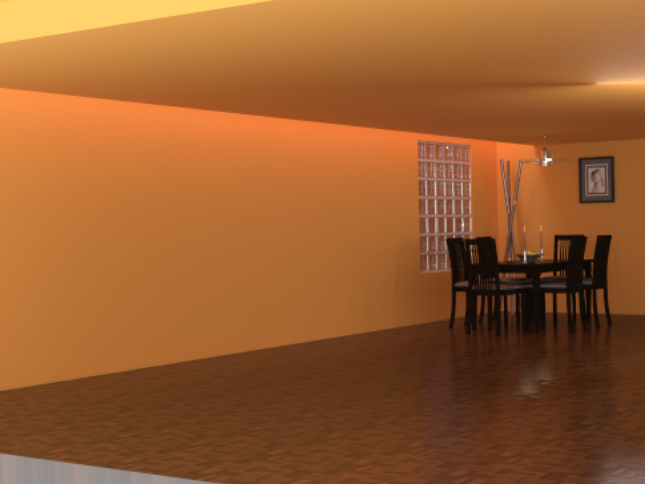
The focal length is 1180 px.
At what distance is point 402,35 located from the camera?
4.91 metres

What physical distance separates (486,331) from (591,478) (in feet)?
19.2

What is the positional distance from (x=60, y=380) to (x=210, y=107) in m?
1.98

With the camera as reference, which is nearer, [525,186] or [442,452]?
[442,452]

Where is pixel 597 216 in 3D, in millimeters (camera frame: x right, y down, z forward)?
(2746, -259, 11791)

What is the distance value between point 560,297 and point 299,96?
5.72 metres

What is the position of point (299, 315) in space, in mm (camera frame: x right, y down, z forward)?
(-181, 588, 9410)

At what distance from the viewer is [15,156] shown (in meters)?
7.00

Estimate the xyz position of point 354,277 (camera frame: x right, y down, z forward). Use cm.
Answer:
(27, 30, 1009)

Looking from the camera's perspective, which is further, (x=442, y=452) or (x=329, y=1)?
(x=442, y=452)

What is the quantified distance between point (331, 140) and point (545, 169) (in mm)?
3174

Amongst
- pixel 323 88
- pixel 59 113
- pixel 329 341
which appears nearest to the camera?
pixel 323 88

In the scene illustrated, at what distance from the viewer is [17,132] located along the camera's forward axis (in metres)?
7.02

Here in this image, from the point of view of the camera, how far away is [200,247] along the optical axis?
8.40m

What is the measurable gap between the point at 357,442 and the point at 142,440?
944 mm

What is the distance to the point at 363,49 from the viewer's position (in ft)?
17.4

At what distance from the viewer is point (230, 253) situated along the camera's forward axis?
8692 mm

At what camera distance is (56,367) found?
7.26 metres

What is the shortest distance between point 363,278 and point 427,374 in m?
2.98

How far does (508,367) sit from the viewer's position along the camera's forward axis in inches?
297

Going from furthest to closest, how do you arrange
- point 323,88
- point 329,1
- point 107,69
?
point 323,88, point 107,69, point 329,1

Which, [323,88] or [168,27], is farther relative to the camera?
[323,88]

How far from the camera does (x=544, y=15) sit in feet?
14.8
